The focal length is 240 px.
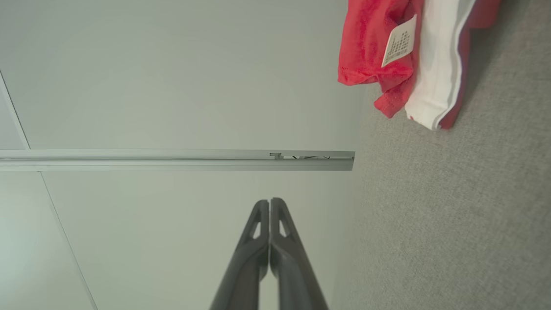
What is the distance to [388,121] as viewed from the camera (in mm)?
288

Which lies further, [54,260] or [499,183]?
[54,260]

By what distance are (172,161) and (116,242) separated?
398 millimetres

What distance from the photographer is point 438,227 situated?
18.5cm

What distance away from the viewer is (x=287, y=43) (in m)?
0.653

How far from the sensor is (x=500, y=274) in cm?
13.2

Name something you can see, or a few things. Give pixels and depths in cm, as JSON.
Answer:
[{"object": "garment", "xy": [393, 46], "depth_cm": 19.8}]

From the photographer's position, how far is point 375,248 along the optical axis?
28.2cm

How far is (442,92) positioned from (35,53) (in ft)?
3.038

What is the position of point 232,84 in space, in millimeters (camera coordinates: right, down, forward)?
(-119, -191, 680)

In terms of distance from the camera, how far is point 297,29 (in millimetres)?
643

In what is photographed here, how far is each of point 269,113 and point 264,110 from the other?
0.055 feet

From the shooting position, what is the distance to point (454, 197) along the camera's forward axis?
173 millimetres

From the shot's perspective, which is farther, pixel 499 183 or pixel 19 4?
pixel 19 4

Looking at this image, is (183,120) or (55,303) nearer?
(183,120)

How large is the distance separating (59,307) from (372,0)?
4.697 feet

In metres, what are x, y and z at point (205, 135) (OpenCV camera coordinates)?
(-0.211, -0.058, 0.719)

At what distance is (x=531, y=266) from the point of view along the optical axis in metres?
0.118
